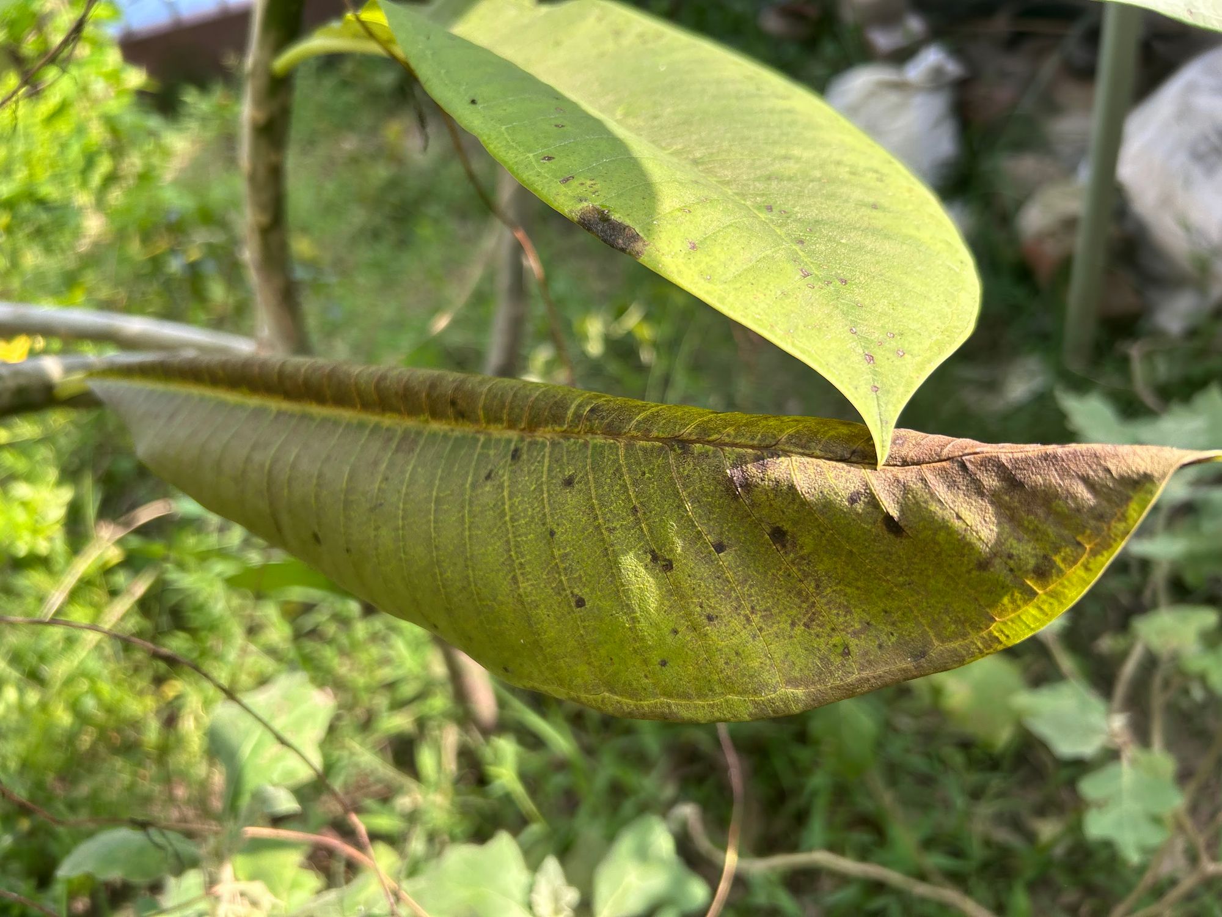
1. What's the distance from my viewpoint to the white plastic bag seen at (905, 107)?
a. 1.1 ft
b. 2.2 ft
c. 0.5 ft
d. 4.7 ft
d
2. What's the distance from my viewpoint to the broad green leaf in background seen at (260, 744)?
a. 2.1 ft
b. 0.3 ft
c. 1.1 ft
d. 0.6 ft
a
3. What's the distance from my viewpoint to the point at (362, 103)?
a. 2.7 ft
b. 6.1 ft
c. 4.0 ft
d. 9.2 ft
b
4. What's the distance from my viewpoint to the point at (191, 584)?
a. 14.1 ft
b. 6.9 ft
c. 3.3 ft
d. 29.0 ft
c
5. What's the distance from my viewpoint to the point at (1022, 40)?
a. 9.6 ft
b. 5.0 ft
c. 2.6 ft
b
6. What's the distance from my viewpoint to the point at (260, 423)?
a. 1.6 ft
b. 0.8 ft
a
7. How far does the broad green leaf in background seen at (260, 744) sit from the white plastic bag seen at (905, 107)?
a. 2.0 ft
b. 12.1 ft
c. 3.6 ft
d. 6.7 ft
c
